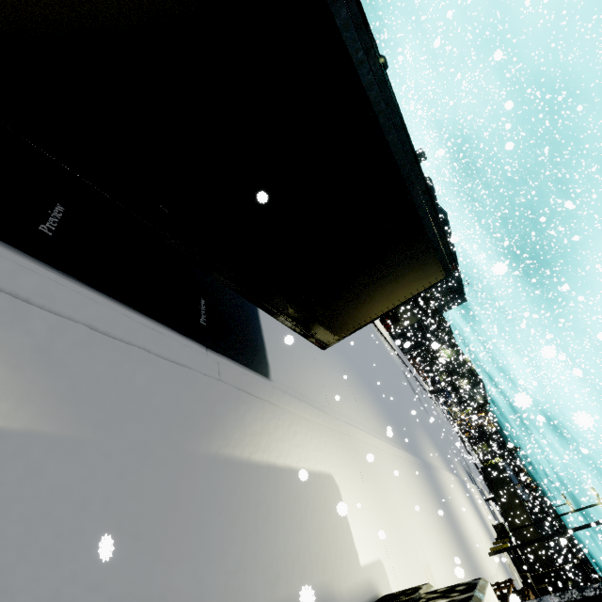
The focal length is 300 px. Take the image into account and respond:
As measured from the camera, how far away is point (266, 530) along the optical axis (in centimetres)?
381

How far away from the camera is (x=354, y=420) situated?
10.1m

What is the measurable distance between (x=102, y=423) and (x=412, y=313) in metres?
46.1

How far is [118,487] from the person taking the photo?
2600mm

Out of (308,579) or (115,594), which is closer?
(115,594)

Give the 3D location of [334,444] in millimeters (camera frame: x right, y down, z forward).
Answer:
(778, 3342, 7012)

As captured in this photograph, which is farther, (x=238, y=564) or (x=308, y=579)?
(x=308, y=579)

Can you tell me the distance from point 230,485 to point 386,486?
6681mm

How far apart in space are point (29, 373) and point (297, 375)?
604cm

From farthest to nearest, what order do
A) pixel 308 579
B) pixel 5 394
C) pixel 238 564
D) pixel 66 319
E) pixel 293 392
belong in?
pixel 293 392 > pixel 308 579 > pixel 238 564 > pixel 66 319 > pixel 5 394

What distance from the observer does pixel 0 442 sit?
2100 millimetres

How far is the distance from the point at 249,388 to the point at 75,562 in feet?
10.1

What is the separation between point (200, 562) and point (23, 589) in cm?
146

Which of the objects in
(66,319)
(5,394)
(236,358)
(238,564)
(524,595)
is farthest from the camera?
(524,595)

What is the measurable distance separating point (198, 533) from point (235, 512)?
2.01 feet

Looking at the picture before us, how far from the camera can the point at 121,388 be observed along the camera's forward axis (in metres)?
3.10

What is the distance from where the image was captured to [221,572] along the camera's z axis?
3008 mm

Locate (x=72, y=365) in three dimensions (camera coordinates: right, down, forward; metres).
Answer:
(-2.12, 0.60, 2.80)

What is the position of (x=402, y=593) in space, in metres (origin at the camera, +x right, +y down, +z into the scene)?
(1.67, 4.83, 4.98)

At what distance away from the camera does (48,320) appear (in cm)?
282

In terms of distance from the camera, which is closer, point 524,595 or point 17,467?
point 17,467

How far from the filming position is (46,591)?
1.92 metres

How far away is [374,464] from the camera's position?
8797 mm
